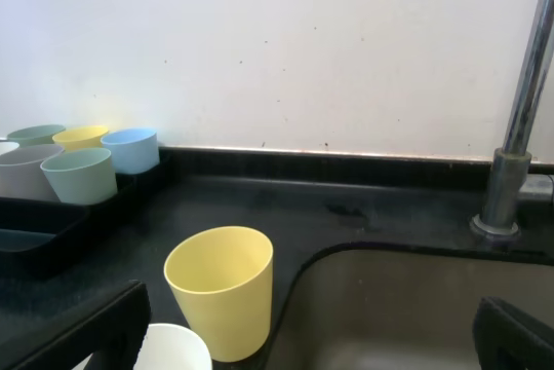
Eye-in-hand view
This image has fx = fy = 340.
To stop the tap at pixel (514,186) from being pushed sideways into the yellow cup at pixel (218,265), which side of the tap should a stopper go on, right or left, as the camera sees it? Answer: left
Fill the blank with right or left so the sentence is incorrect for the camera view: 'The gripper is not to the ___ of the tap.' Answer: left
Moving the low black rectangular tray at pixel (58,241) away from the photo's centre by pulling: which side is the puller on, left or right? Answer: left
